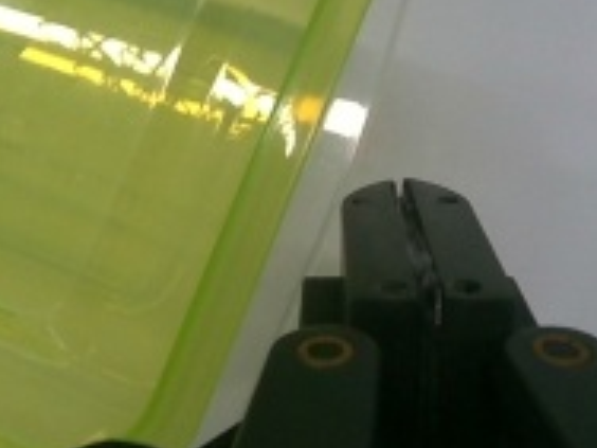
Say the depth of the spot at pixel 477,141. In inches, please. 5.6
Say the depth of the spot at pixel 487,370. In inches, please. 3.0
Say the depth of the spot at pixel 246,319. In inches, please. 5.9
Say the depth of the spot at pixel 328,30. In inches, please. 6.4
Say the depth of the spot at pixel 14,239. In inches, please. 6.5
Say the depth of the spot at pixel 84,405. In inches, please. 5.9
